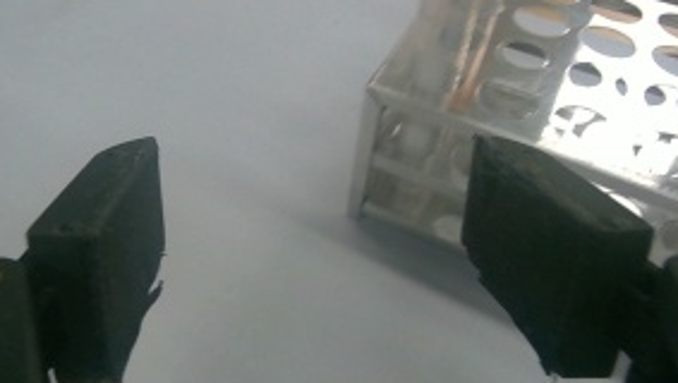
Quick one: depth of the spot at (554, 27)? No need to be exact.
19 centimeters

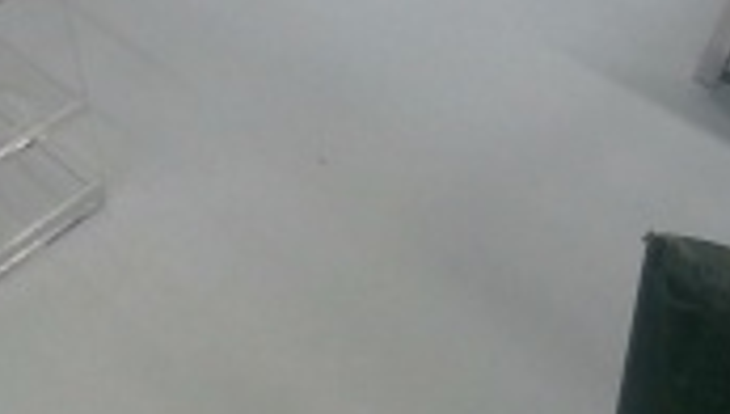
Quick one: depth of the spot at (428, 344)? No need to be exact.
21 centimeters

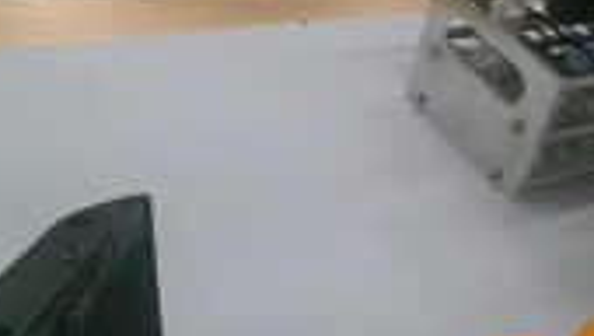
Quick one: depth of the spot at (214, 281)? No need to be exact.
31 centimeters

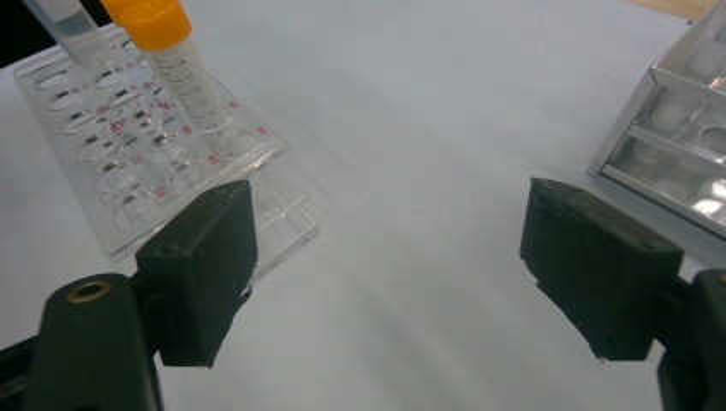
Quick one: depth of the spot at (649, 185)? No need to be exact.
20 centimeters

